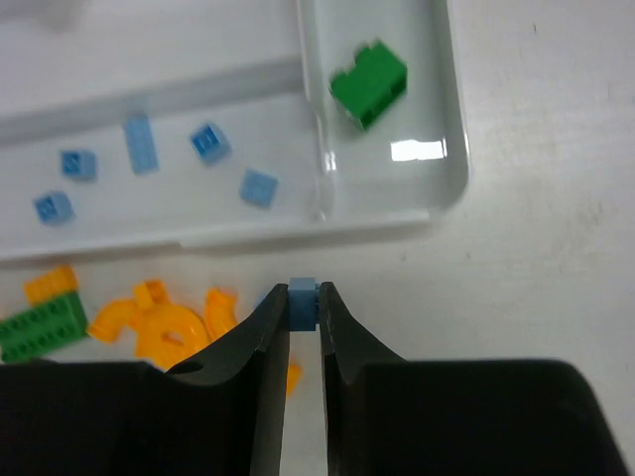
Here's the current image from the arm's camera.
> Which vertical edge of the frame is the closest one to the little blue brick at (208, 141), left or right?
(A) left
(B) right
(A) left
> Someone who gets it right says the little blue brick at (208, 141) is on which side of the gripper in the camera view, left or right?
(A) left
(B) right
(A) left
